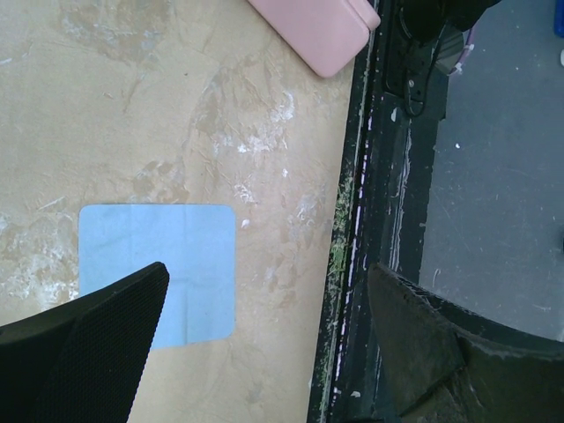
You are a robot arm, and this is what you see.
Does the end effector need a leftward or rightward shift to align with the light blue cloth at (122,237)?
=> Left.
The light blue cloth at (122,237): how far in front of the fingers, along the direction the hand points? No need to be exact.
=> 11 centimeters.
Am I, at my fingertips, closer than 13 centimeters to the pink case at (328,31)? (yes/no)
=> No.
